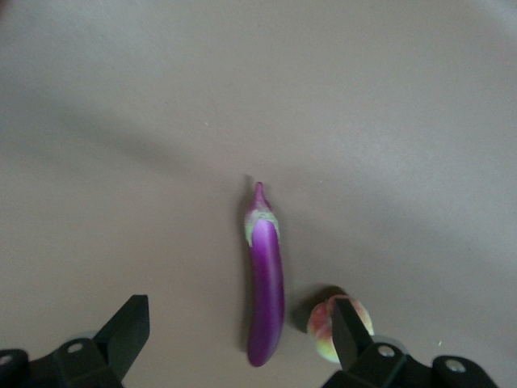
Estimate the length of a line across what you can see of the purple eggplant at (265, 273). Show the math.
Actual size ≈ 3.6 cm
Opposite edges: (252, 274), (282, 273)
Size in pixels = sqrt((282 - 252)^2 + (274 - 273)^2) = 30 px
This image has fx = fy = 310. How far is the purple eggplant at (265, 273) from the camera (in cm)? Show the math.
Depth = focal length * actual size / size in pixels = 310 * 3.6 / 30 = 37.2 cm
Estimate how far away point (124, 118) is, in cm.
33.2
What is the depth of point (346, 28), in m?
0.325
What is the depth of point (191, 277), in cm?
39.4
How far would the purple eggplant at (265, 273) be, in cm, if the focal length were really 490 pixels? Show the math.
Depth = focal length * actual size / size in pixels = 490 * 3.6 / 30 = 58.8 cm
